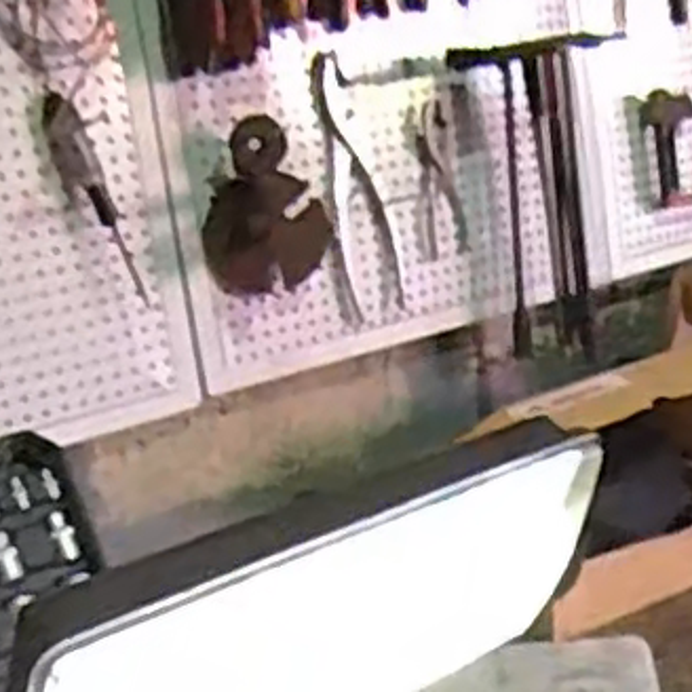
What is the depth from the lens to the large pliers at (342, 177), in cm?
116.7
